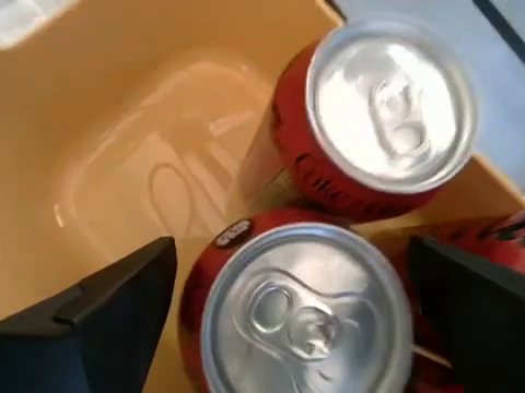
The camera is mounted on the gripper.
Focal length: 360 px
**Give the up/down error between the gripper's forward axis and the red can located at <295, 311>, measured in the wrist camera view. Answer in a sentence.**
The up/down offset of the red can located at <295, 311> from the tool axis, in the end effector's frame, is 0.3 cm down.

